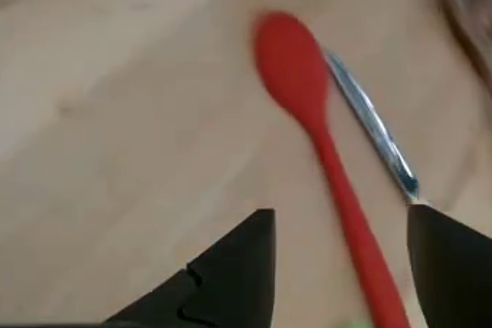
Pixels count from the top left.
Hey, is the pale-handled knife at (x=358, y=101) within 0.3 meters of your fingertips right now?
Yep.

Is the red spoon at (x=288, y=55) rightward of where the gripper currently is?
Nope.

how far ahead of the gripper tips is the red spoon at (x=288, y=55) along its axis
15.5 centimeters.

